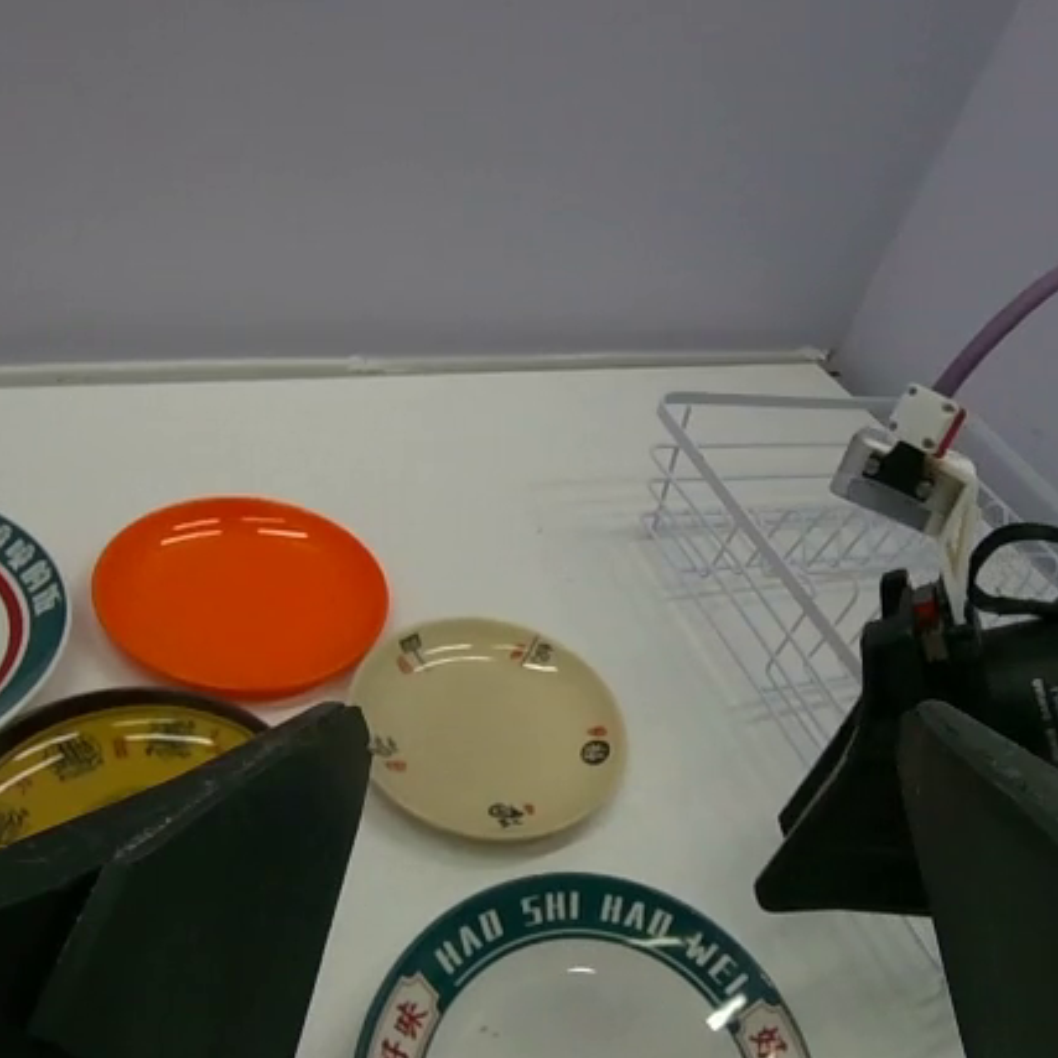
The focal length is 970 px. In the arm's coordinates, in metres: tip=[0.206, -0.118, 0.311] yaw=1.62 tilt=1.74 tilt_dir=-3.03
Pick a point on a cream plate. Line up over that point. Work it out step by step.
Cream plate: at (499, 742)
Where the gripper would land: below the picture
Error right in the picture: about 0.015 m
Error up in the picture: about 0.250 m
Picture right, in the arm's axes = (cos(yaw), sin(yaw)) = (cos(1.62), sin(1.62)) = (-0.049, 0.999)
Picture up, in the arm's axes = (-sin(yaw), cos(yaw)) = (-0.999, -0.049)
Move = error right * picture right + error up * picture up = 0.015 * (-0.049, 0.999) + 0.250 * (-0.999, -0.049) = (-0.250, 0.003) m
Target = tip + move = (0.206, -0.118) + (-0.250, 0.003) = (-0.044, -0.115) m
Length of the move = sqrt((-0.250)^2 + 0.003^2) = 0.250 m
Lined up already (within 0.02 m)? 0.250 >= 0.02, so no
